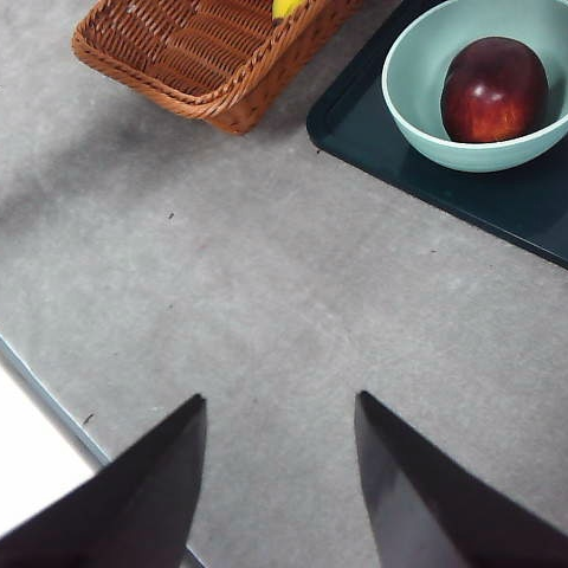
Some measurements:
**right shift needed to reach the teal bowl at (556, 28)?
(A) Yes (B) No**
A

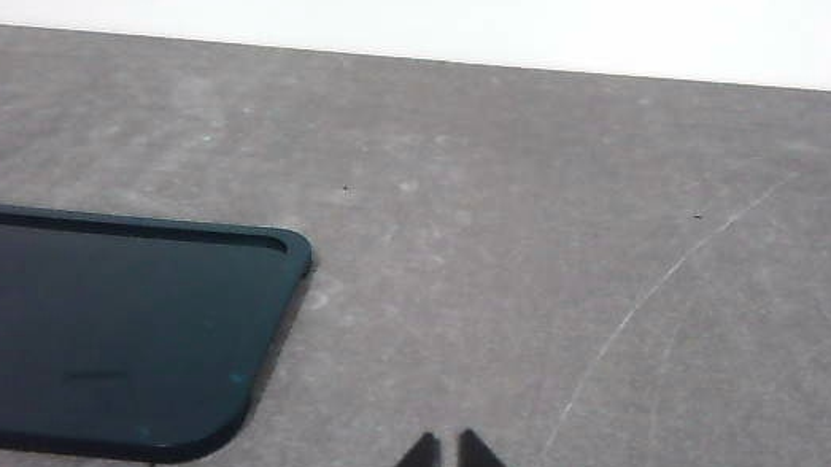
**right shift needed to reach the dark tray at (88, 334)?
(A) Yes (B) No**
B

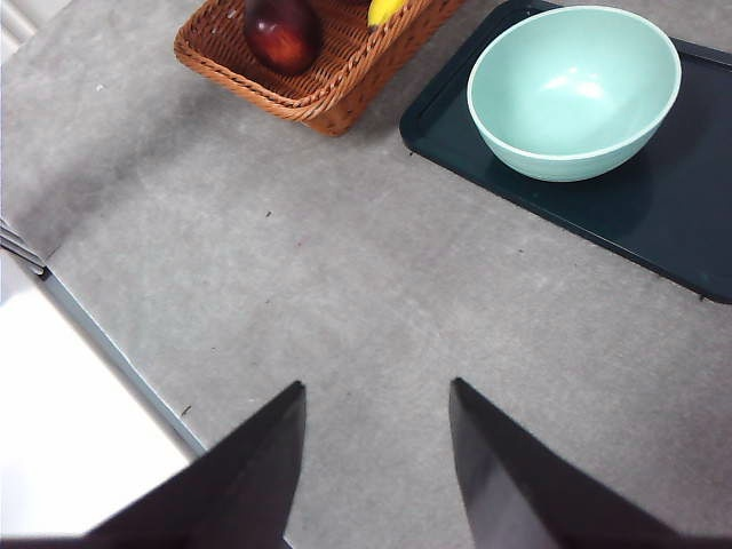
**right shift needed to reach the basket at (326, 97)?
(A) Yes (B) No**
B

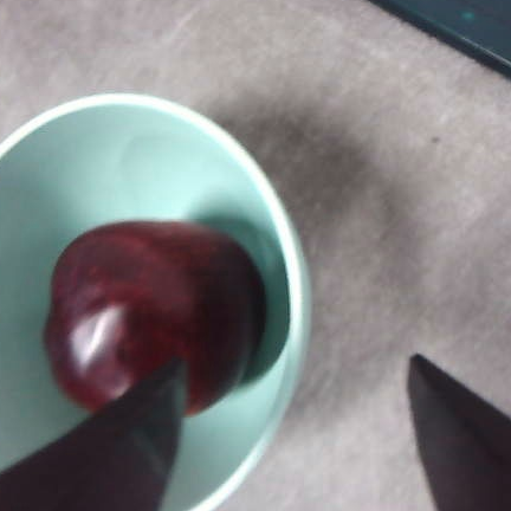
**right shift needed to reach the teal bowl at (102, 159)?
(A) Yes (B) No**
B

